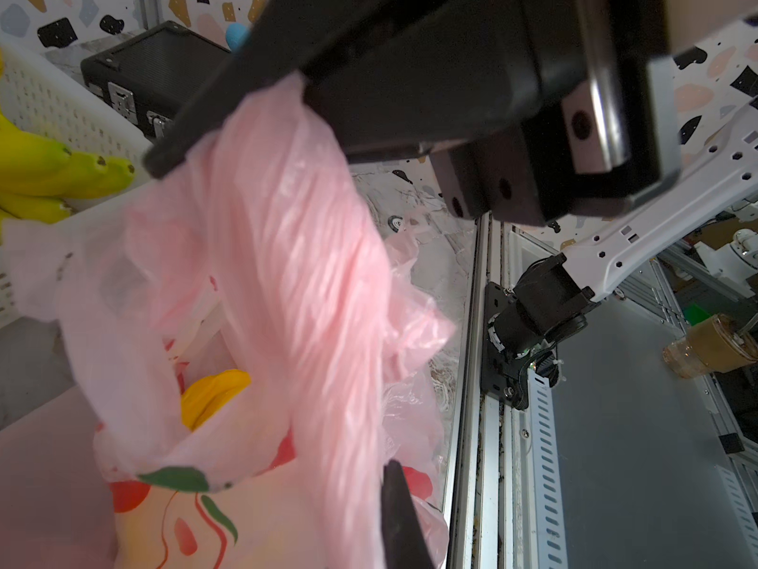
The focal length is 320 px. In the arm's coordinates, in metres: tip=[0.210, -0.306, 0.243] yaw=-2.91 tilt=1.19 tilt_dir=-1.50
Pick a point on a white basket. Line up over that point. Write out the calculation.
White basket: pixel (46, 103)
Going straight down, the gripper lands at: (281, 542)
Offset right in the picture ~ -0.290 m
Offset up in the picture ~ 0.306 m
Picture right, in the arm's axes = (cos(yaw), sin(yaw)) = (cos(-2.91), sin(-2.91)) = (-0.973, -0.230)
Picture up, in the arm's axes = (-sin(yaw), cos(yaw)) = (0.230, -0.973)
Move = offset right * picture right + offset up * picture up = -0.290 * (-0.973, -0.230) + 0.306 * (0.230, -0.973) = (0.353, -0.231) m
Goal = tip + move = (0.210, -0.306) + (0.353, -0.231) = (0.563, -0.537) m
Length of the move = sqrt(0.353**2 + (-0.231)**2) = 0.422 m
Lined up to begin with (within 0.02 m)? 0.422 >= 0.02, so no
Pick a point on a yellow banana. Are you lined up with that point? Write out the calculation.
Yellow banana: pixel (46, 210)
Going straight down, the gripper lands at: (281, 542)
Offset right in the picture ~ -0.250 m
Offset up in the picture ~ 0.212 m
Picture right, in the arm's axes = (cos(yaw), sin(yaw)) = (cos(-2.91), sin(-2.91)) = (-0.973, -0.230)
Picture up, in the arm's axes = (-sin(yaw), cos(yaw)) = (0.230, -0.973)
Move = offset right * picture right + offset up * picture up = -0.250 * (-0.973, -0.230) + 0.212 * (0.230, -0.973) = (0.292, -0.149) m
Goal = tip + move = (0.210, -0.306) + (0.292, -0.149) = (0.502, -0.455) m
Length of the move = sqrt(0.292**2 + (-0.149)**2) = 0.328 m
Lined up (within 0.02 m)? 0.328 >= 0.02, so no
